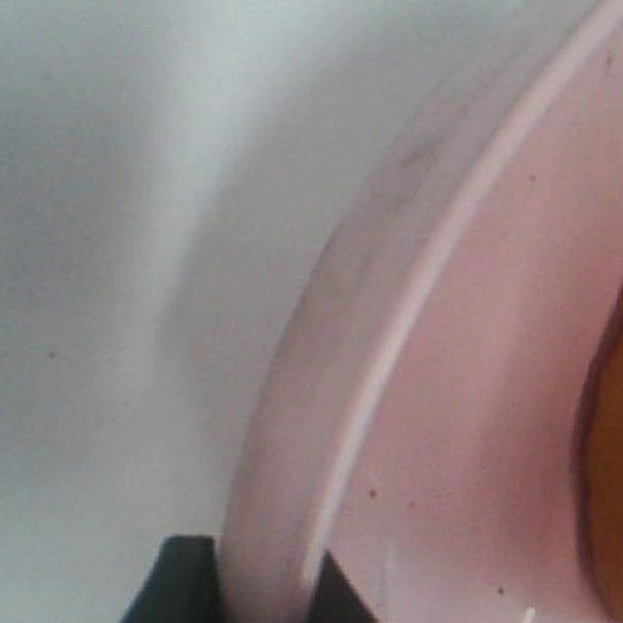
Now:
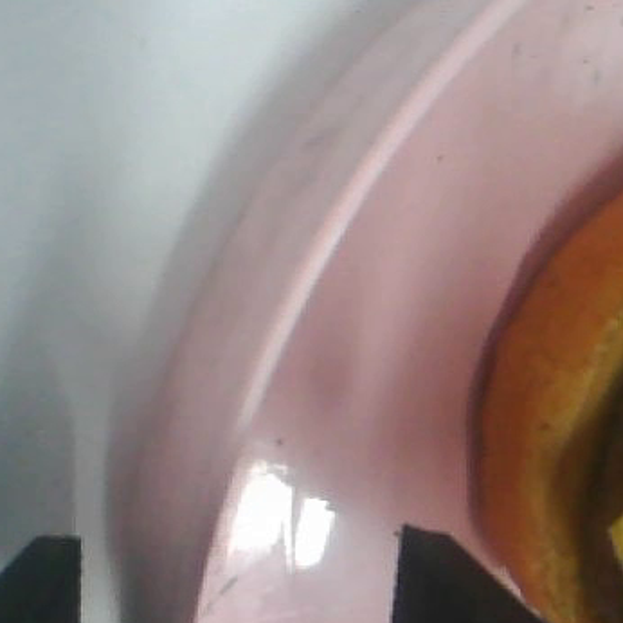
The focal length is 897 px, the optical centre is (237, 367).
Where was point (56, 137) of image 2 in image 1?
[150, 141]
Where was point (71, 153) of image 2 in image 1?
[159, 154]
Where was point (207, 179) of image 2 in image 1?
[256, 186]
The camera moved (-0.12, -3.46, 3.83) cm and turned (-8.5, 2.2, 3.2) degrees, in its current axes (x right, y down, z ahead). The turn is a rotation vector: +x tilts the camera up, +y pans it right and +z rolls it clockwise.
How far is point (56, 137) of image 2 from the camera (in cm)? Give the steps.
Match in image 1: (150, 141)
Lens distortion: small
Corrected for the turn = (150, 141) rotated by (8.5, -2.2, -3.2) degrees = (93, -2)
Disparity in y = -2 − 137 = -139 px
Pixels from centre = -2 − 367 = -369 px
Depth = (focal length × move down − pixels from centre × move ahead) / disparity = (897 × (-3.46) − (-369) × 3.83) / (-139) = (-3103.62 − (-1413.27)) / (-139) = -1690.35 / (-139) = 12.2 cm
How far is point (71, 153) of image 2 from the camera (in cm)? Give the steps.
Match in image 1: (159, 154)
Lens distortion: small
Corrected for the turn = (159, 154) rotated by (8.5, -2.2, -3.2) degrees = (103, 12)
Disparity in y = 12 − 153 = -141 px
Pixels from centre = 12 − 367 = -355 px
Depth = (focal length × move down − pixels from centre × move ahead) / disparity = (897 × (-3.46) − (-355) × 3.83) / (-141) = (-3103.62 − (-1359.65)) / (-141) = -1743.97 / (-141) = 12.4 cm
